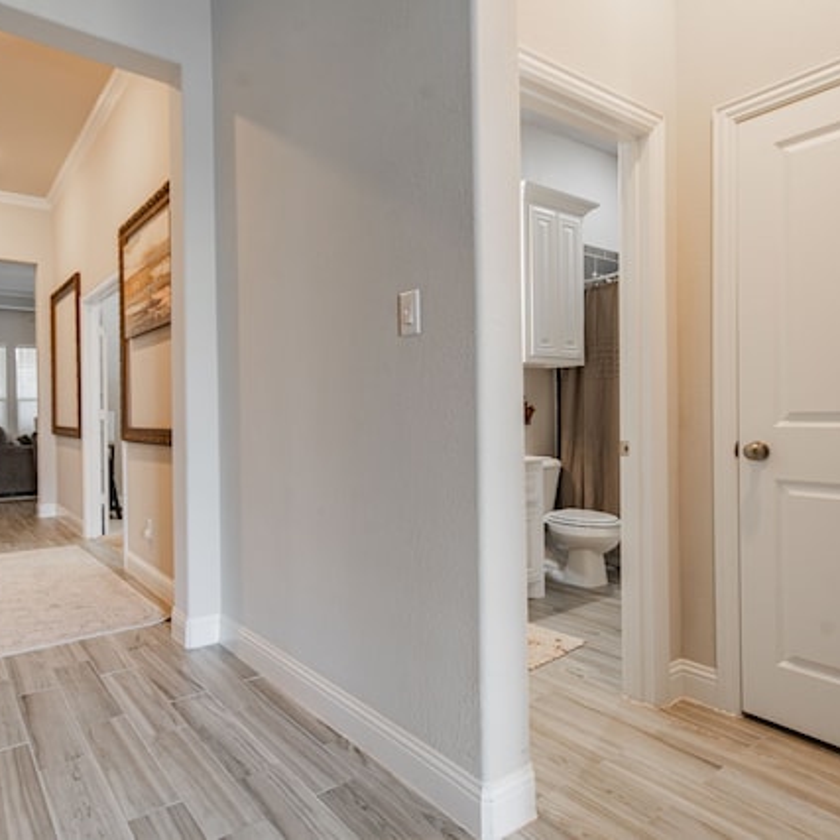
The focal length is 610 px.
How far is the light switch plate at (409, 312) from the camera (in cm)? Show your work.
Edge pixels: (408, 290), (409, 336)
True size ≈ 11.8 cm
Apparent size = √((409 − 408)² + (336 − 290)²) = 46 px
Distance from the camera = focal length × true size / apparent size = 610 × 11.8 / 46 = 156.5 cm
